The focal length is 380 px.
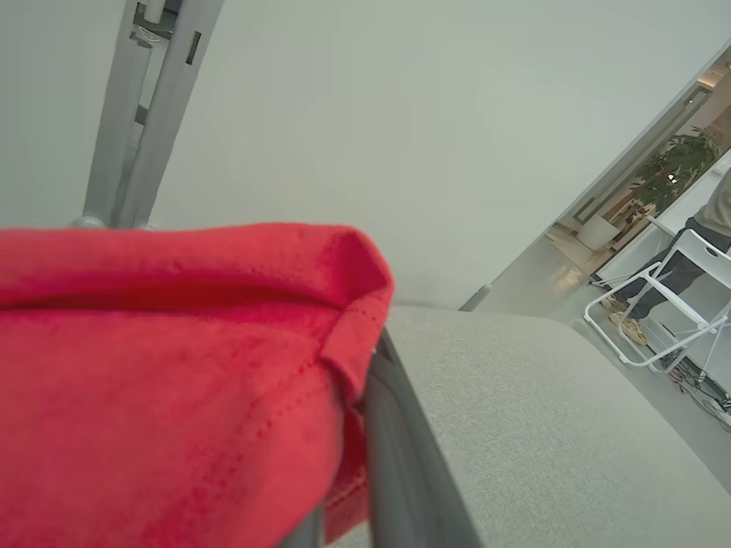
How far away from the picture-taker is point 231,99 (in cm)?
44.1

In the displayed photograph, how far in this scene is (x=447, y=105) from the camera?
1.951 feet

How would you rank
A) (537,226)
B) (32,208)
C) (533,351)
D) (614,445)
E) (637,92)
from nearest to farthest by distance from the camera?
(32,208) < (614,445) < (533,351) < (637,92) < (537,226)

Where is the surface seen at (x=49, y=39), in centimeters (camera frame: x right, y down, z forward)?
(-30.4, -22.8, 32.0)

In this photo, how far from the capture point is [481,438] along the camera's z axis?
1.160 ft

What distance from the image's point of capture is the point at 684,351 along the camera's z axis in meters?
2.368

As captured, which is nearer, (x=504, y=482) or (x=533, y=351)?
(x=504, y=482)

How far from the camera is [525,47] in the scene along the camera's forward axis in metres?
0.579

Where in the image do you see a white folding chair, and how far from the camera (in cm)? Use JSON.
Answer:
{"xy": [675, 297], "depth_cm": 239.7}

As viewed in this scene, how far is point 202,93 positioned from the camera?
0.423 meters

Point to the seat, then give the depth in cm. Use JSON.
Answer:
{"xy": [529, 425], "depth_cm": 42.3}

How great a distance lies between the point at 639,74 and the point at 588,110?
11.8 centimetres

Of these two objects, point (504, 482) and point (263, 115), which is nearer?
point (504, 482)

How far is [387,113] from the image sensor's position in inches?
21.98

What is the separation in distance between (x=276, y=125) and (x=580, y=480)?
1.776 ft

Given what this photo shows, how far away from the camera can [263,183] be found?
1.781 feet

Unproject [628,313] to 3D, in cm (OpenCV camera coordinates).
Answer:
(176.6, 27.0, 264.1)

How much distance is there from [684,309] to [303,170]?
2.628 meters

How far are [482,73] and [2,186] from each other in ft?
2.166
